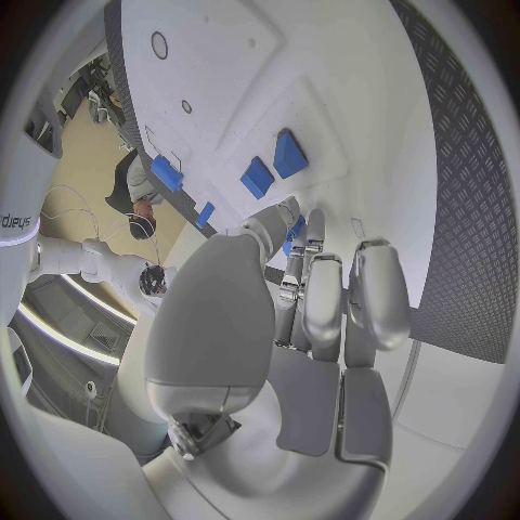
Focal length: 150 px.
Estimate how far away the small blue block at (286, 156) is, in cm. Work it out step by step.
Actual size ≈ 2.1 cm
Edge pixels: (277, 139), (295, 172)
Size in the image = √((295 − 277)² + (172 − 139)²) = 38 px
Distance = focal length × actual size / size in the image = 150 × 2.1 / 38 = 8.3 cm
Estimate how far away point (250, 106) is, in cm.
7.7
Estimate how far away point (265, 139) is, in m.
0.089
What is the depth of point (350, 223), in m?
0.111
